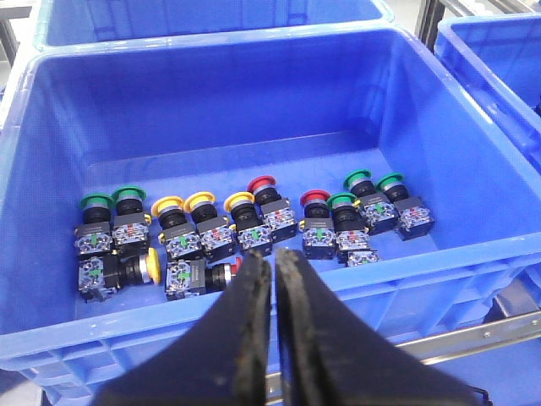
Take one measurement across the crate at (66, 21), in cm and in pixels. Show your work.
True size ~ 37.1 cm
Opposite edges: (38, 24), (357, 24)
Apparent size = 357 - 38 = 319 px
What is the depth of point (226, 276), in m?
0.41
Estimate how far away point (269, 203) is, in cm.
48.3
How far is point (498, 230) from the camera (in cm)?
38.4
